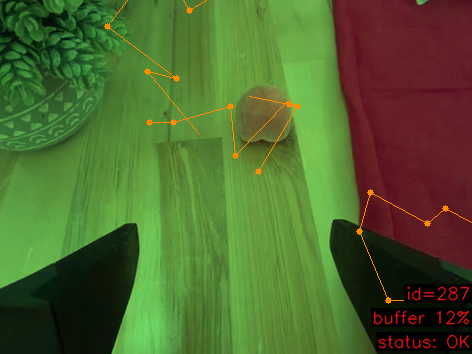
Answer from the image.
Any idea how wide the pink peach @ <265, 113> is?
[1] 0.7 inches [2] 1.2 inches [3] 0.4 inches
[2]
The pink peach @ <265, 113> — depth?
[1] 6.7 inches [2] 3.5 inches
[1]
